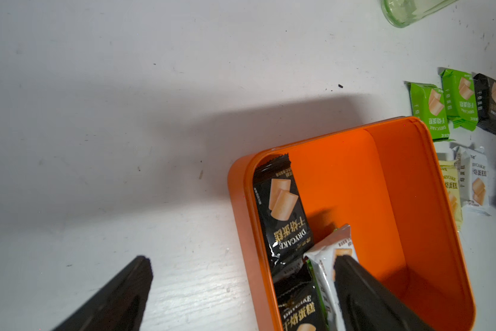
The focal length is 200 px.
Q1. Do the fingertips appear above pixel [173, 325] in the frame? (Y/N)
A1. Y.

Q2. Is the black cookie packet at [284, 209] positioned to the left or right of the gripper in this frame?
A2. right

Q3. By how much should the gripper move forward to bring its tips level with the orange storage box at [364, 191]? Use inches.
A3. 4.7

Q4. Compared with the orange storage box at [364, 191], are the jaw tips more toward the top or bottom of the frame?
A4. Bottom.

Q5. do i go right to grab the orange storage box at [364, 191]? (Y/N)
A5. Y.

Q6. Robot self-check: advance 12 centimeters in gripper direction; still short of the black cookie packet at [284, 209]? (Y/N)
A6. N.

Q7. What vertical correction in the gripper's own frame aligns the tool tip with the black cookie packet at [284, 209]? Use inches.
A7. 1.0 down

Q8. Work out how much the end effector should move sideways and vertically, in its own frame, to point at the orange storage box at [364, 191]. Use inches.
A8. 5.3 right and 2.1 down

